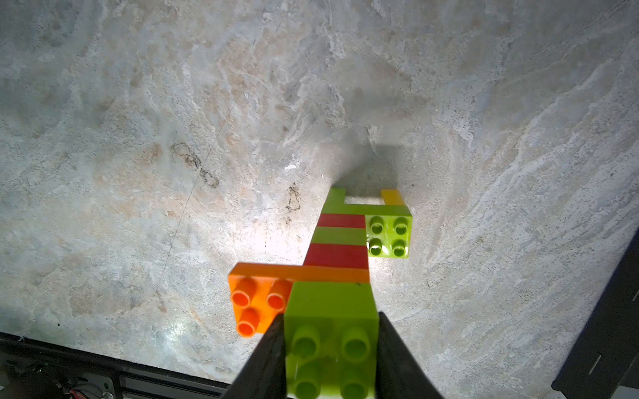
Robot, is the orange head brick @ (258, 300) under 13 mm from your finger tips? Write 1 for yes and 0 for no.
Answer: 0
